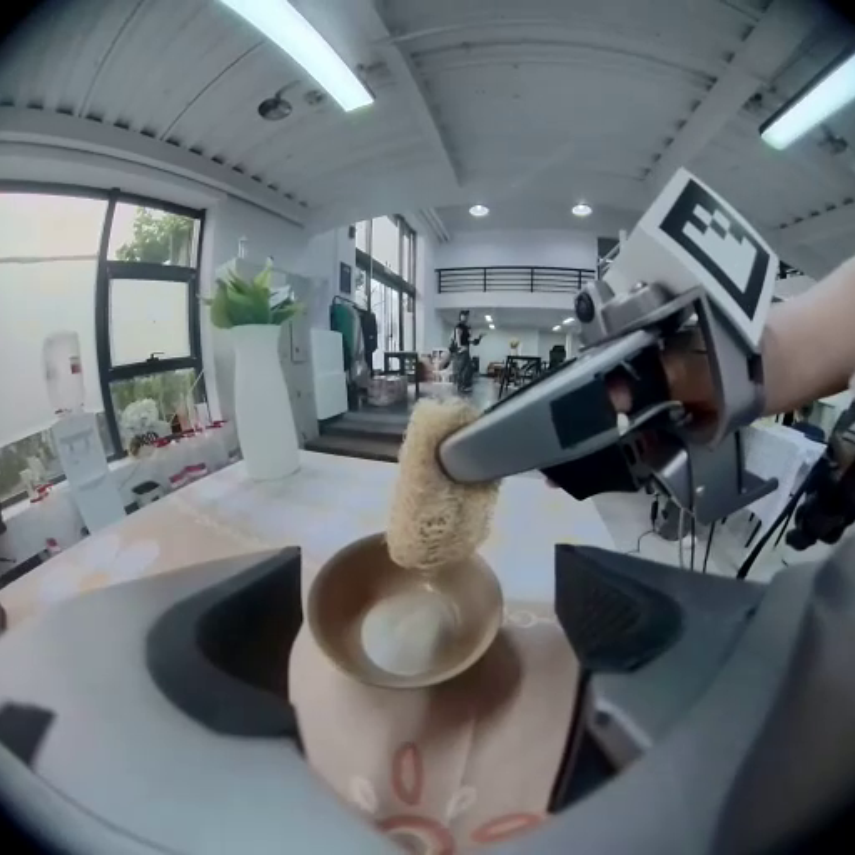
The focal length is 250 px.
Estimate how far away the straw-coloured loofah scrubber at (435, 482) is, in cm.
13.4
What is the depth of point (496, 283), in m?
5.681
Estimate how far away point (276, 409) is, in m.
0.341
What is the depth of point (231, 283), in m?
0.260
